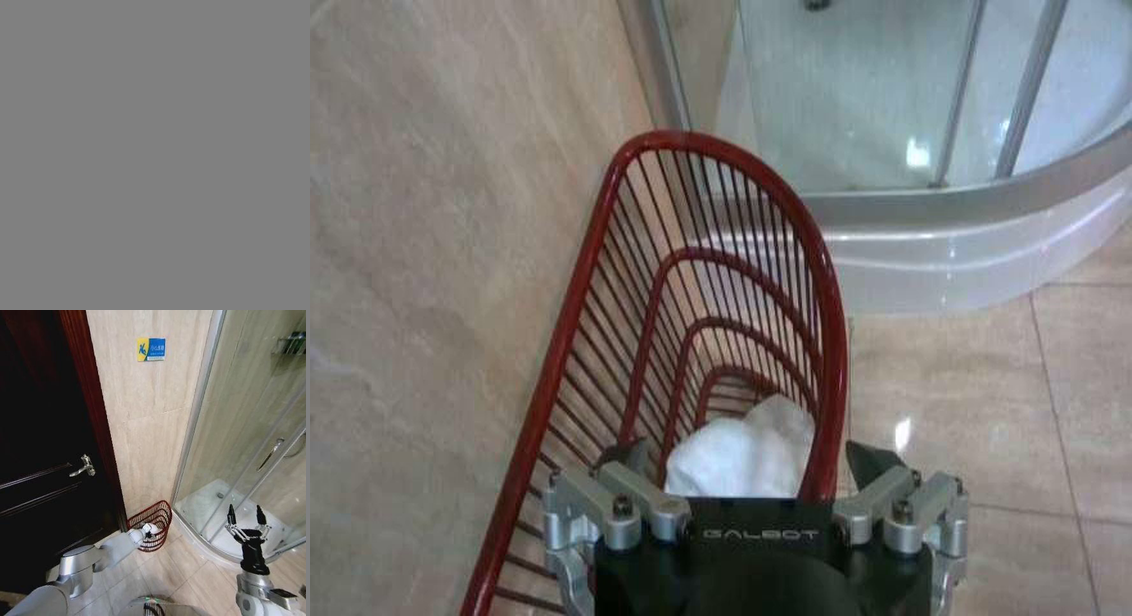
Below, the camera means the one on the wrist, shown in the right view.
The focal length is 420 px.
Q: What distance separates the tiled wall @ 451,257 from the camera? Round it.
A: 11 inches
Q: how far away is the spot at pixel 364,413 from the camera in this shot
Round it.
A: 9 inches
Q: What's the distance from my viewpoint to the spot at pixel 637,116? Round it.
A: 21 inches
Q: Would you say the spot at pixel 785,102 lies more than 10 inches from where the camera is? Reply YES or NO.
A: YES
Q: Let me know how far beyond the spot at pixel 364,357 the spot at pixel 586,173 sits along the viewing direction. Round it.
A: 8 inches
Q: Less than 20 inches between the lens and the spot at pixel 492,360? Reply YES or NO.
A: YES
